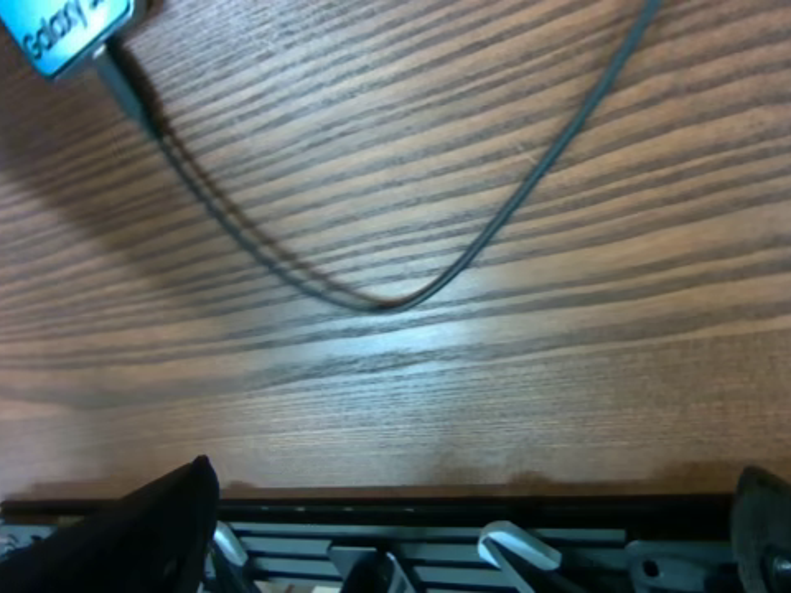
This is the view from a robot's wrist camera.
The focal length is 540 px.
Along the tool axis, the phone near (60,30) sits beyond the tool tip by 15 cm.
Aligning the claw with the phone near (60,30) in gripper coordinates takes 16 cm left and 8 cm up.
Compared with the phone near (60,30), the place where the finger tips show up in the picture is lower.
